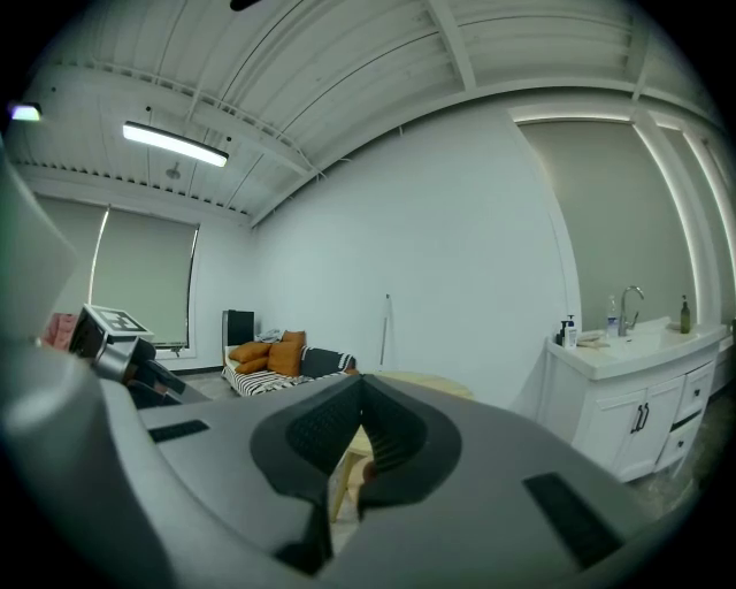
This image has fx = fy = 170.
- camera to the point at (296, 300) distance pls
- 1.91 meters
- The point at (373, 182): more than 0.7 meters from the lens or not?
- yes
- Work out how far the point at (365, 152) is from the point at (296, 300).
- 1.77 meters
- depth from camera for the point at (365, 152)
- 1.51 meters
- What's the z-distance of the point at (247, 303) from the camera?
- 2.69 meters
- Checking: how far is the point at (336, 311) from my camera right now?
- 1.54 meters
